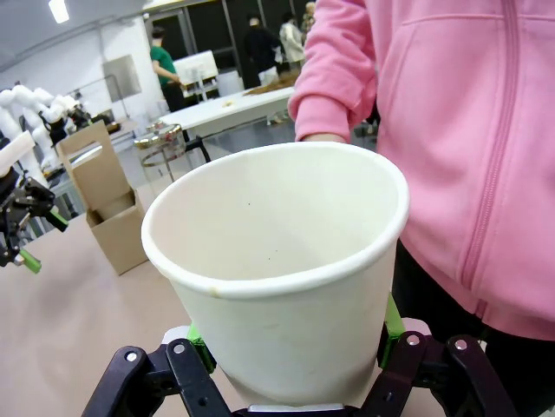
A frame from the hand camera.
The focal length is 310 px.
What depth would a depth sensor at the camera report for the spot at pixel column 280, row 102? approximately 5.2 ft
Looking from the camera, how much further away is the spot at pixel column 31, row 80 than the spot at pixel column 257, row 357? approximately 12.8 ft
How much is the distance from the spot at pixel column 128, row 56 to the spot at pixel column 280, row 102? approximately 16.3 ft
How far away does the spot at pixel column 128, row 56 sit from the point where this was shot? approximately 16.1 ft
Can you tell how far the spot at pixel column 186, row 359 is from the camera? approximately 0.3 ft
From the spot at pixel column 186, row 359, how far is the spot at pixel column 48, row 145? approximately 9.7 ft
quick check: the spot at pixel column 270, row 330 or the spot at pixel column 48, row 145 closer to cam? the spot at pixel column 270, row 330
